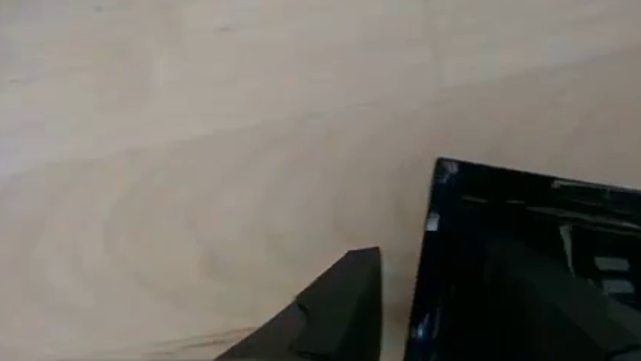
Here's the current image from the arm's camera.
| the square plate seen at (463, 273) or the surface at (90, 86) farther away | surface at (90, 86) |
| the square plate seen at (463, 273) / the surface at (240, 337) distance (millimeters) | 52 |
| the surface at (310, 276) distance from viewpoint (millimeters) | 107 |
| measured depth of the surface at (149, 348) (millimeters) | 114 |
